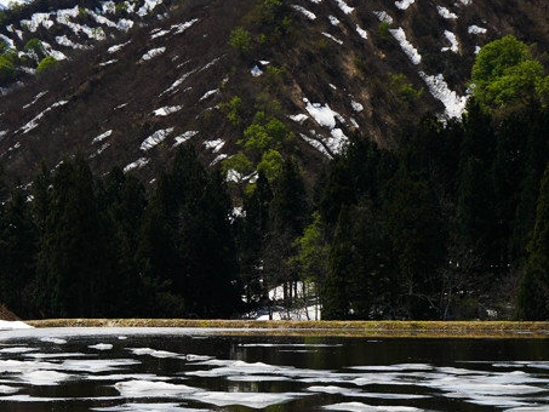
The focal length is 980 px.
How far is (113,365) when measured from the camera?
113ft

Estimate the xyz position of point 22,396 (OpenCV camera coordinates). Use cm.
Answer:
(-640, 487, 2428)

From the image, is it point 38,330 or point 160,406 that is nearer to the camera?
point 160,406

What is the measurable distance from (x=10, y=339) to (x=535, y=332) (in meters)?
29.9

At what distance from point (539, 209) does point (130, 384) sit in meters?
54.8

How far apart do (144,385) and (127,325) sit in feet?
124

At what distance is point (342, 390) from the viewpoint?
26.6 meters

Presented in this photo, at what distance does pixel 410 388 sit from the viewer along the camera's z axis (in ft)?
90.6

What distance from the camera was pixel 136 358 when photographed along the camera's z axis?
38111 mm

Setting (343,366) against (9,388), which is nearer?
(9,388)

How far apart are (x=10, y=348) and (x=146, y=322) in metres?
21.6

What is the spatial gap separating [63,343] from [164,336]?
31.7 ft

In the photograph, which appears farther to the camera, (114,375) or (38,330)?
(38,330)

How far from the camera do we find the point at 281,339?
53.9 metres

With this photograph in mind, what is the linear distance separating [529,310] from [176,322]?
2610cm

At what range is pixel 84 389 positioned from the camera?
26.4 meters

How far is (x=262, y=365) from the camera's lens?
3456cm

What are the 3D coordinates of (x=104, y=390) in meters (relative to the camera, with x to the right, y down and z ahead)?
(-4.57, 5.01, 26.06)

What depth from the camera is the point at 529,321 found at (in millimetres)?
64697

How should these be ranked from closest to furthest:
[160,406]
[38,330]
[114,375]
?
[160,406] → [114,375] → [38,330]

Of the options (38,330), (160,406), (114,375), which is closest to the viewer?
(160,406)

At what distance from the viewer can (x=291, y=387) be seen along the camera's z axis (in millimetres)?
27357

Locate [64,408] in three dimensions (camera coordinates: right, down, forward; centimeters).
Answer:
(-485, 472, 2222)
